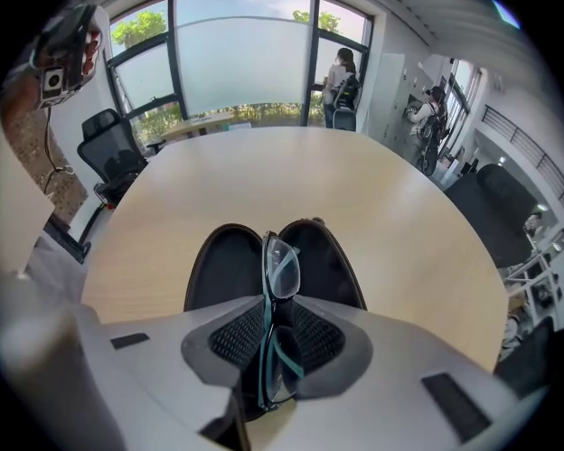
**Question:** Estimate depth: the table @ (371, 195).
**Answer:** 9.7 in

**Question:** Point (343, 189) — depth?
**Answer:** 9.9 in

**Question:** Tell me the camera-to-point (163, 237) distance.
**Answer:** 6.6 in

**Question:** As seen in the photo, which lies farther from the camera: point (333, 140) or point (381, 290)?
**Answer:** point (333, 140)

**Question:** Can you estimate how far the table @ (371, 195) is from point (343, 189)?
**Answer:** 2.4 in

